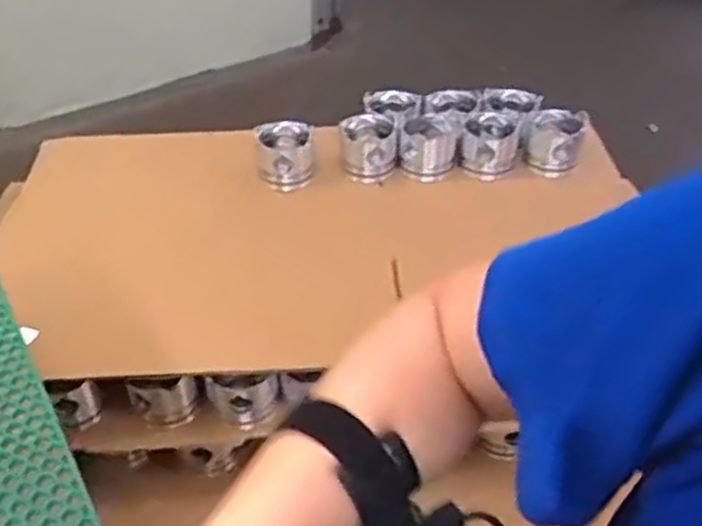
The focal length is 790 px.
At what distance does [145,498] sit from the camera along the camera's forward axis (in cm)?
99.7

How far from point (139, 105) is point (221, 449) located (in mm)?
1454

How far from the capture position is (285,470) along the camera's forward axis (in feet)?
1.155

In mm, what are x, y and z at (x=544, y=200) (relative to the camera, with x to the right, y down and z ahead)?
(317, -103, 1309)

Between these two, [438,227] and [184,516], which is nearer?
[184,516]

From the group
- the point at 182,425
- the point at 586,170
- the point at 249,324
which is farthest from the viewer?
the point at 249,324

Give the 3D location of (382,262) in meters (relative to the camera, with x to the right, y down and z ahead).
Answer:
(0.054, -0.001, 1.388)

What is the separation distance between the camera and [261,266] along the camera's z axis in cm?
137.6

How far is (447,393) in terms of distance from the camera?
39.0cm

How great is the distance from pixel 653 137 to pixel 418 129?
125.4 cm

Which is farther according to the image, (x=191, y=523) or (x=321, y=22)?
(x=321, y=22)

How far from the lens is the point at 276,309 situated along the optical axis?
1408 millimetres

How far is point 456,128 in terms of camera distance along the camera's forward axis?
1.286 m

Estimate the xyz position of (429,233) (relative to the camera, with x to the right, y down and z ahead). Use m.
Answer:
(0.133, -0.049, 1.354)

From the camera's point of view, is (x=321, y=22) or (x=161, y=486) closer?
(x=161, y=486)

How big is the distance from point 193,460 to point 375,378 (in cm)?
72.8

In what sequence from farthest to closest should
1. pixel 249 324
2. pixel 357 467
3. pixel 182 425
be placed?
pixel 249 324, pixel 182 425, pixel 357 467

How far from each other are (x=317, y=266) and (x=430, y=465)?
3.314 ft

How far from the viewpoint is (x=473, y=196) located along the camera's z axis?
4.300 feet

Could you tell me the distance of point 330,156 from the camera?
127.5 cm

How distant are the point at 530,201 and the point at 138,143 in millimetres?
661

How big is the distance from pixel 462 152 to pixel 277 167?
300 mm

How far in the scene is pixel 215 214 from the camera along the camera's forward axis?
1.330m
